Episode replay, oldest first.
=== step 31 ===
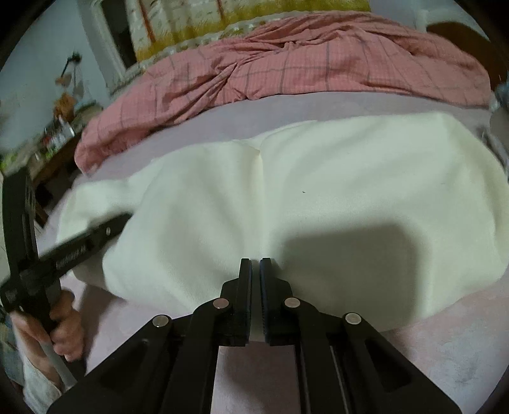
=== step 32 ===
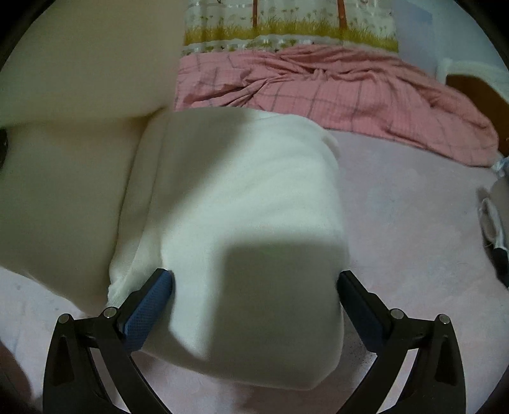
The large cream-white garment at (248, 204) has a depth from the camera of 11.7 centimetres.
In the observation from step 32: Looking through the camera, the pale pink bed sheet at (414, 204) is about 21.8 centimetres away.
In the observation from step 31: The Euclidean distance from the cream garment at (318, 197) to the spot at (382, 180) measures 5.0 centimetres.
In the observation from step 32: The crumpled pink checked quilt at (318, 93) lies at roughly 41.3 centimetres from the camera.
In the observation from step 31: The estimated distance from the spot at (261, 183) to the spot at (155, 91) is 54.3 centimetres.
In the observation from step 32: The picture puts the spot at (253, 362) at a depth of 7.6 centimetres.
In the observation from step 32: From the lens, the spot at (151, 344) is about 8.1 centimetres away.
